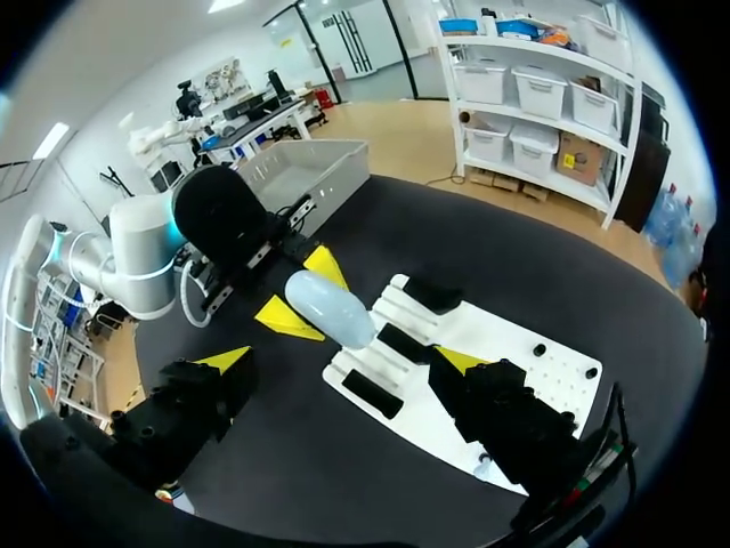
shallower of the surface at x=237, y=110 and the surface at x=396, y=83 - The surface at x=237, y=110.
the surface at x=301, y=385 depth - 0.26 meters.
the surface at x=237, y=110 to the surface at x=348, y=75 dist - 2.67 meters.
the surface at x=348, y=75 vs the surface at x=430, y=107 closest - The surface at x=430, y=107.
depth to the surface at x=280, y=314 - 0.14 meters.
